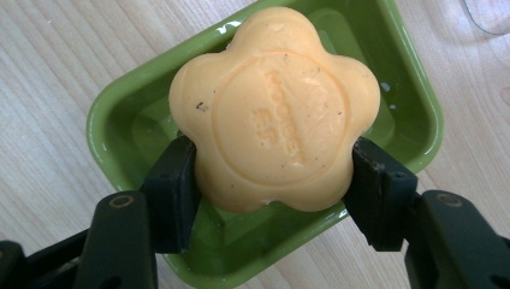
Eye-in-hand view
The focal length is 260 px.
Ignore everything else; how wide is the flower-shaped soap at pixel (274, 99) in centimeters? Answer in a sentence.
The span of the flower-shaped soap at pixel (274, 99) from edge to edge is 5.7 centimeters.
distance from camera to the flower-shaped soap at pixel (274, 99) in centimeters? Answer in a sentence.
The flower-shaped soap at pixel (274, 99) has a depth from the camera of 6.6 centimeters.
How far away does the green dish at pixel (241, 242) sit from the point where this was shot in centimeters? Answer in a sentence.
Measured from the camera, the green dish at pixel (241, 242) is 11.4 centimeters away.
